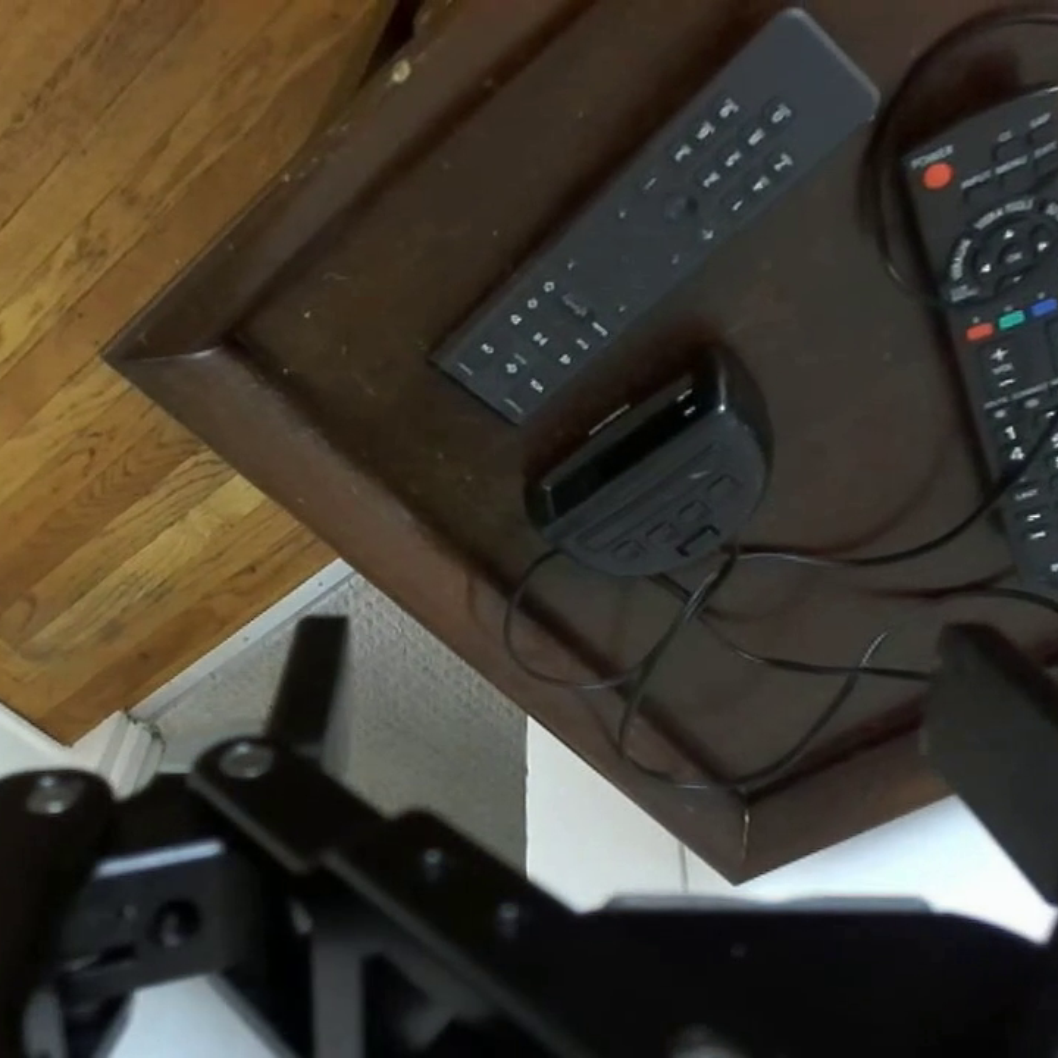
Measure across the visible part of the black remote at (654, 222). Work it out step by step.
Real size ≈ 4.3 cm
Opposite edges: (611, 179), (696, 265)
Size in pixels = √((696 - 611)² + (265 - 179)²) = 121 px
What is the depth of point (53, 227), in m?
1.156
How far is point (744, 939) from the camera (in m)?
0.091
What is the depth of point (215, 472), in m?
1.341
